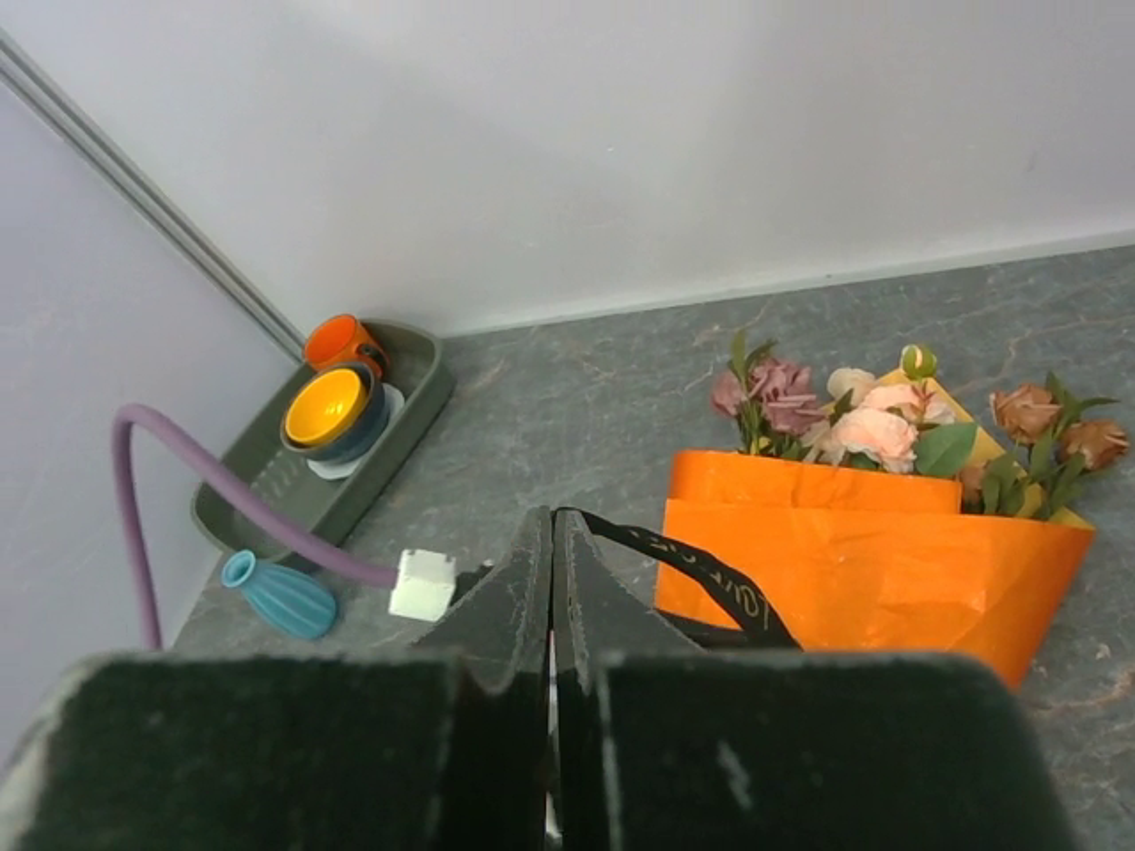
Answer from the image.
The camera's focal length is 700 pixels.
<question>If this image were projected onto a see-through screen, is the orange cup on the right or left for viewers on the projector's side?</question>
<answer>left</answer>
<question>If x increases rightward in the image, is the image x of the rust rose at (1025, 412) minus the image x of the orange cup negative or positive?</question>
<answer>positive</answer>
<question>Would `dist(the orange cup) < dist(the rust rose at (1025, 412))` evaluate to true, with dist measured from the camera?</question>
<answer>no</answer>
